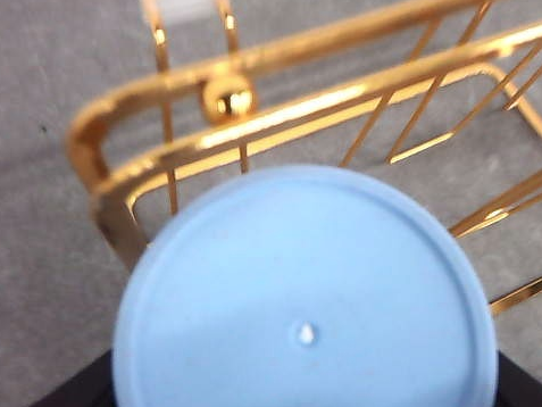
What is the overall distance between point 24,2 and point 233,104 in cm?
26.0

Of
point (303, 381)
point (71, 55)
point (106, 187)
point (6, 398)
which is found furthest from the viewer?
point (71, 55)

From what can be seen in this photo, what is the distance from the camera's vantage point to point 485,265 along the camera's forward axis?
259 mm

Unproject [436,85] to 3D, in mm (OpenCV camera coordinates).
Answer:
(90, -64, 277)

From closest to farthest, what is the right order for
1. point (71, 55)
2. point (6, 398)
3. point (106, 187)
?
point (106, 187) < point (6, 398) < point (71, 55)

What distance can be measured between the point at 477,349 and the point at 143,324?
0.168ft

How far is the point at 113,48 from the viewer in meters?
0.29

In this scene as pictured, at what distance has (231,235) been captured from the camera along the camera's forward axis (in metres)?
0.08

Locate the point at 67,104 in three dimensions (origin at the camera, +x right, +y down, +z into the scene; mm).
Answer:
(-104, -51, 272)

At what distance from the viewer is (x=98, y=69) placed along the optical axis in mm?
281

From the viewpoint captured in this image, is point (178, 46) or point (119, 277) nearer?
point (119, 277)

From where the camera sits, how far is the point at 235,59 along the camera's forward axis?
0.278 feet

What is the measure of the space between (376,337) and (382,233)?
0.66 inches

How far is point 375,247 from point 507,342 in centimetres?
19.8

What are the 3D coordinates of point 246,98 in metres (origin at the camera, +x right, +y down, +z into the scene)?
(-0.004, -0.018, 0.087)

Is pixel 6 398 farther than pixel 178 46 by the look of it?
No

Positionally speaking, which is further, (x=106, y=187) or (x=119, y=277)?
(x=119, y=277)

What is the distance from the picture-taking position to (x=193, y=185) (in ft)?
0.86

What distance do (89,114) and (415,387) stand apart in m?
0.07

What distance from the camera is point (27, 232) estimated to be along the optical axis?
24.6 centimetres

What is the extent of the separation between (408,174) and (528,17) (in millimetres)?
144

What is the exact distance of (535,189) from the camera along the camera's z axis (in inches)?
10.85

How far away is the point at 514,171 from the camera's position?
281 mm
